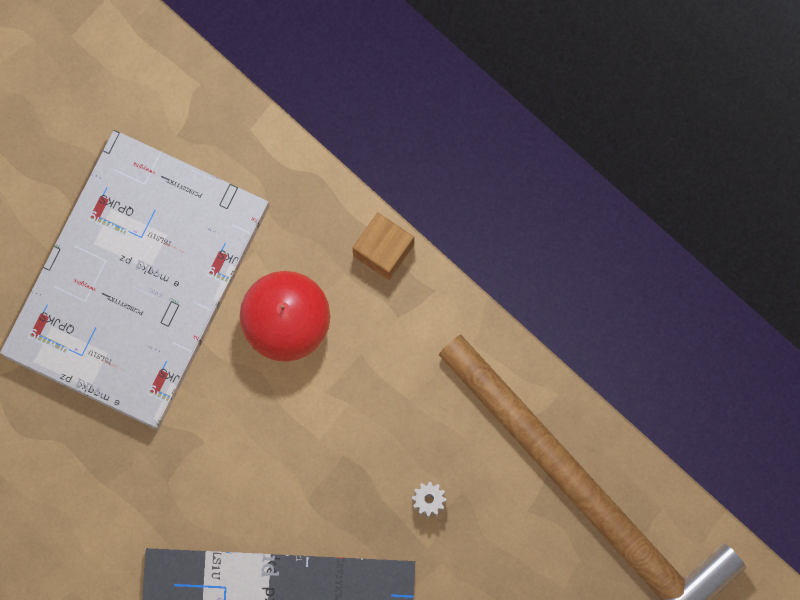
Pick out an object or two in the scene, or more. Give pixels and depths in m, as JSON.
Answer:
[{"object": "book", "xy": [135, 279], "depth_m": 2.129}, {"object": "cube", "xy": [383, 246], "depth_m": 2.116}]

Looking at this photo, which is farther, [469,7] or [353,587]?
[469,7]

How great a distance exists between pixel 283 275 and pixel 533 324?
1.028 m

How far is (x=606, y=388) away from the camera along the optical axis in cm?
307.4

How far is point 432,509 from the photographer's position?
209.3cm

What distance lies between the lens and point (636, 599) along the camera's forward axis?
6.886ft

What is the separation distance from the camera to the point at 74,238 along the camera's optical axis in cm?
213.6

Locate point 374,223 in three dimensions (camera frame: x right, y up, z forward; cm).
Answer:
(-2.1, 6.2, 212.0)

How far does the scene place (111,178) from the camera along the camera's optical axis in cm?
214.5

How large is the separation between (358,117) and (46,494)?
1111 mm

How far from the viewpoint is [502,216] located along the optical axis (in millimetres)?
3113

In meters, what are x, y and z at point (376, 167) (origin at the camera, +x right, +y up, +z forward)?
(-0.028, 0.157, 3.125)

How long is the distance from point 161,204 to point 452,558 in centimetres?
37.2

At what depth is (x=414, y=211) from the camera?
10.219 ft

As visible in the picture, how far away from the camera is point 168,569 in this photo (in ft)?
6.873

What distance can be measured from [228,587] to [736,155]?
32.05 inches
